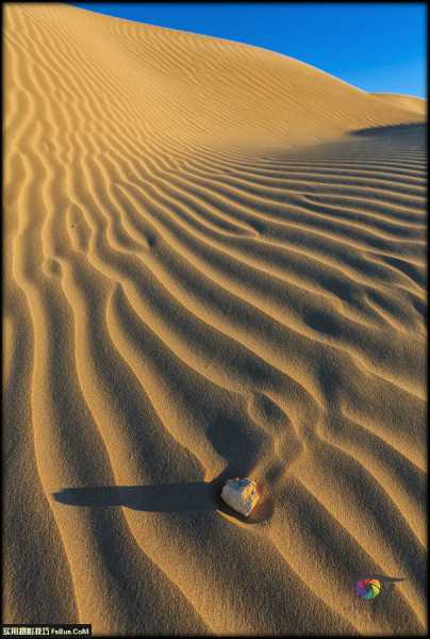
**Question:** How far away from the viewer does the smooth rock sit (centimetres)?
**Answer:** 78.1

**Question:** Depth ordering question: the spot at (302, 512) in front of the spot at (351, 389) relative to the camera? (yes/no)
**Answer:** yes

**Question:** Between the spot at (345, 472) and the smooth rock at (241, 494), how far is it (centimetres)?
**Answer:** 19.0

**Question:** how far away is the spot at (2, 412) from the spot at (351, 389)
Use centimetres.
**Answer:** 69.1

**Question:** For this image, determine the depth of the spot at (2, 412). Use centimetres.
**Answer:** 95.6

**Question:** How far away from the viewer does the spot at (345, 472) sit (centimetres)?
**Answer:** 83.2

